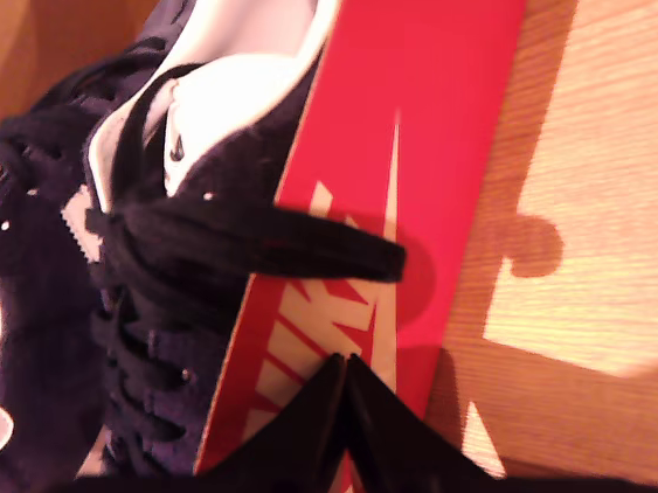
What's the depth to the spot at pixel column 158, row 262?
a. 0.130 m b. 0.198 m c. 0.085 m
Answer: a
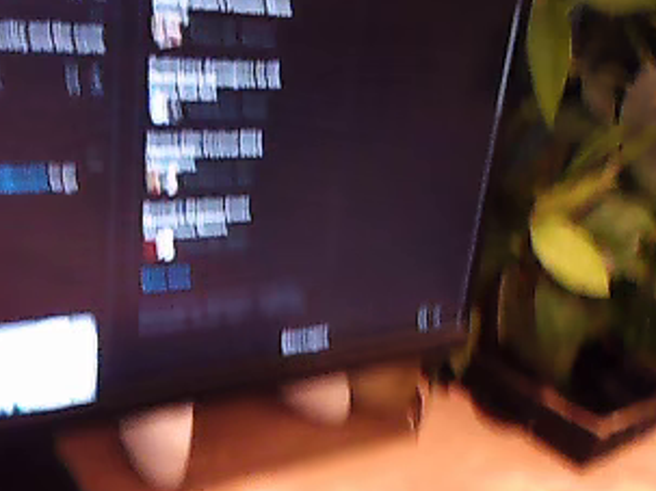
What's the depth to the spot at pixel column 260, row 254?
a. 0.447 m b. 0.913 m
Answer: a
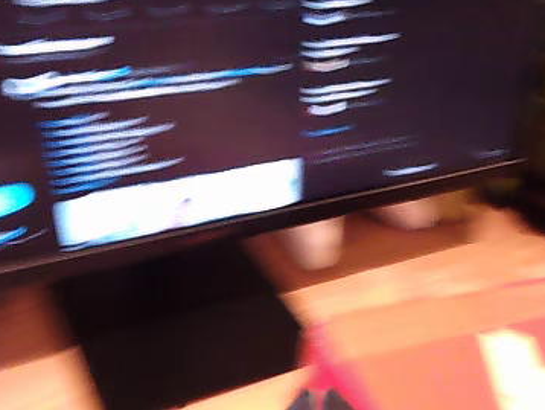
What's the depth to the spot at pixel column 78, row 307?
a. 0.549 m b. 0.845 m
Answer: a
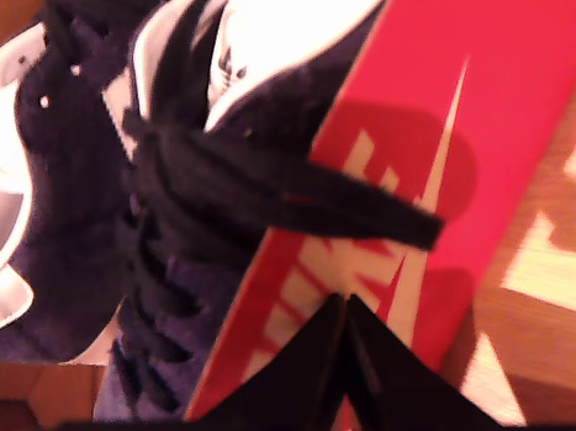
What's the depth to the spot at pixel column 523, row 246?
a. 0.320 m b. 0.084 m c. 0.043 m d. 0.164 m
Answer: d
